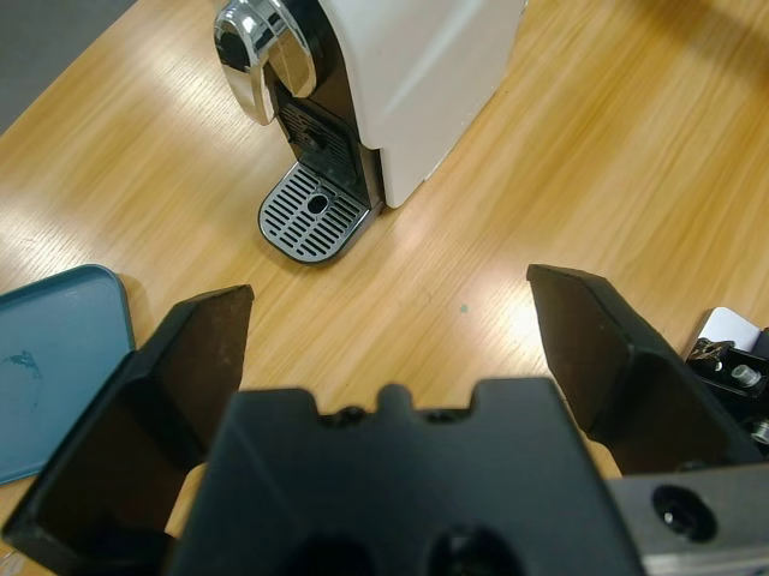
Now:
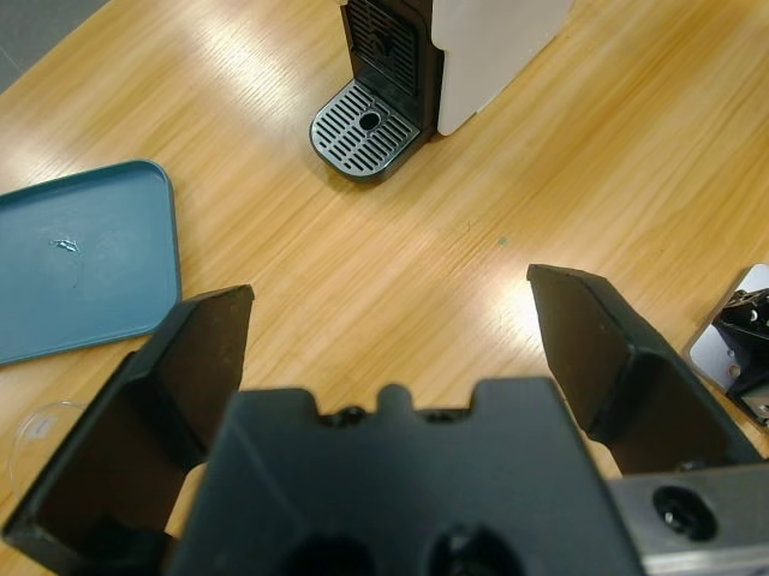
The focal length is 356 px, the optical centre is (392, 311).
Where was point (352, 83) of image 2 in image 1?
[296, 166]
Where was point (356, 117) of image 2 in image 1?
[303, 201]
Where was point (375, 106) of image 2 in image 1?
[321, 188]
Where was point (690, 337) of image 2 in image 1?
hidden
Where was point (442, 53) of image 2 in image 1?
[377, 150]
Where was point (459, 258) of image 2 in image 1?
[424, 331]
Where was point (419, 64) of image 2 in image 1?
[355, 158]
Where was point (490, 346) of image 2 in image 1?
hidden
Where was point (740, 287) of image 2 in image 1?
[703, 333]
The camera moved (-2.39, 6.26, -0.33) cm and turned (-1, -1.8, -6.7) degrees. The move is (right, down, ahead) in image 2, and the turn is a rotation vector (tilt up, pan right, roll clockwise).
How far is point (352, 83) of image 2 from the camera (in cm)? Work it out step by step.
Match in image 1: (296, 166)
Lens distortion: small
With the camera's turn undone = (296, 166) rotated by (1, 1.8, 6.7) degrees = (325, 150)
Shift in y = 150 - 83 = 67 px
Pixels from centre = 150 - 311 = -161 px
Depth = (focal length * move down - pixels from centre * move ahead) / shift = (356 * 6.26 - (-161) * (-0.33)) / 67 = (2228.56 - 53.13) / 67 = 2175.43 / 67 = 32.5 cm
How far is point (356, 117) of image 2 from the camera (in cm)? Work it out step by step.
Match in image 1: (303, 201)
Lens distortion: small
With the camera's turn undone = (303, 201) rotated by (1, 1.8, 6.7) degrees = (328, 186)
Shift in y = 186 - 117 = 69 px
Pixels from centre = 186 - 311 = -125 px
Depth = (focal length * move down - pixels from centre * move ahead) / shift = (356 * 6.26 - (-125) * (-0.33)) / 69 = (2228.56 - 41.25) / 69 = 2187.31 / 69 = 31.7 cm
